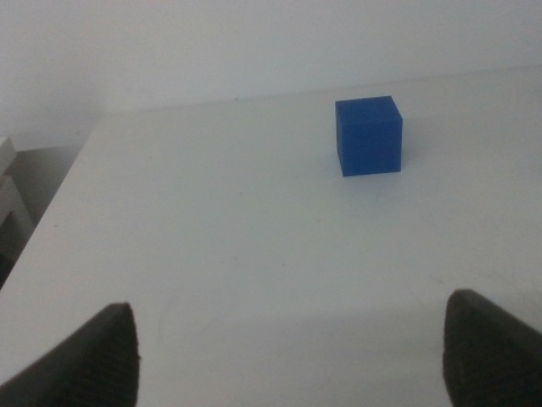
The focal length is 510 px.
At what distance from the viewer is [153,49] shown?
0.595 m

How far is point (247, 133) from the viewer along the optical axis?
21.61 inches

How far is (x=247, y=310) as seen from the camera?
32.8 centimetres

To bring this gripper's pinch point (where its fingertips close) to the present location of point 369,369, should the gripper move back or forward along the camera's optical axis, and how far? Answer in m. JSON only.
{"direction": "forward", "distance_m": 0.159}

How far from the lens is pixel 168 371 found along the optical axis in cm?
29.5

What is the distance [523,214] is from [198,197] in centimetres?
26.2

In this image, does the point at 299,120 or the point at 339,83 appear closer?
the point at 299,120

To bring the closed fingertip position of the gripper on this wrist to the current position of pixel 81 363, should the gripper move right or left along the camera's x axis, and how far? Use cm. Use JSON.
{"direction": "left", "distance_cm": 3.9}

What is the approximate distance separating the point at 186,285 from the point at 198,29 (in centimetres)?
34.0

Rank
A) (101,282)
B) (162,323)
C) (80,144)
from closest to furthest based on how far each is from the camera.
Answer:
(162,323) < (101,282) < (80,144)

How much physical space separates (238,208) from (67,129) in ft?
1.099

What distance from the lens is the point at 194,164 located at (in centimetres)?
50.4

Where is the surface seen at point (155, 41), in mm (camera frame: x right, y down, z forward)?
(-132, -185, 590)

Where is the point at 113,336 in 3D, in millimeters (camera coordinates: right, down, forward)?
(-31, 26, 103)

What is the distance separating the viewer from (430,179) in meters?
0.427

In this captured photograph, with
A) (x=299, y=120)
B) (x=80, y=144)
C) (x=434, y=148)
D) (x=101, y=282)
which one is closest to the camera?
(x=101, y=282)

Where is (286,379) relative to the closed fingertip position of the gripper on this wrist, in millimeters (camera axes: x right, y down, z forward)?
(2, 67, 161)

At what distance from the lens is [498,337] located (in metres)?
0.091

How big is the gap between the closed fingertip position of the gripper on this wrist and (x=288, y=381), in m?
0.174

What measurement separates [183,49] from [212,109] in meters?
0.075

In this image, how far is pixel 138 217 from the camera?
437mm

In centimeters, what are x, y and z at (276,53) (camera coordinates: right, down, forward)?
(0.6, -17.4, 59.7)

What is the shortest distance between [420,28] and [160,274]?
1.343ft

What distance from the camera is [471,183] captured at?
1.357ft

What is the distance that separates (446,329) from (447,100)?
0.486 meters

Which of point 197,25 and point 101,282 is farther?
point 197,25

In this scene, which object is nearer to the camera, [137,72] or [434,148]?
[434,148]
